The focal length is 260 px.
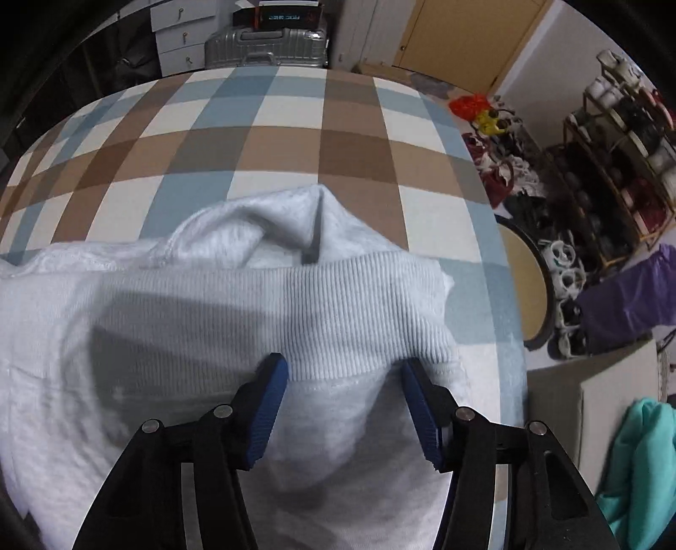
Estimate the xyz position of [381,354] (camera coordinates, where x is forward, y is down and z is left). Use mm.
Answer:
(126, 30, -18)

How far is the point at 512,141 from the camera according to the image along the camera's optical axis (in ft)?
3.047

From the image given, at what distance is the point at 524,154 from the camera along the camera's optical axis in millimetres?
931

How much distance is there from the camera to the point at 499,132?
3.116 ft

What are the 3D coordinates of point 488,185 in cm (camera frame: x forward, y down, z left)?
(76.7, -37.9, -50.9)

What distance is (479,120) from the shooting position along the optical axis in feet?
3.327

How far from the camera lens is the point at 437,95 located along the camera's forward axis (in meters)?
1.137

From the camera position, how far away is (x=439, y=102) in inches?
43.44

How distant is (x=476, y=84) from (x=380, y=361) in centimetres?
200.9

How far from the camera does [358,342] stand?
0.126 meters

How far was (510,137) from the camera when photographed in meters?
0.937

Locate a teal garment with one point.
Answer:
(634, 461)
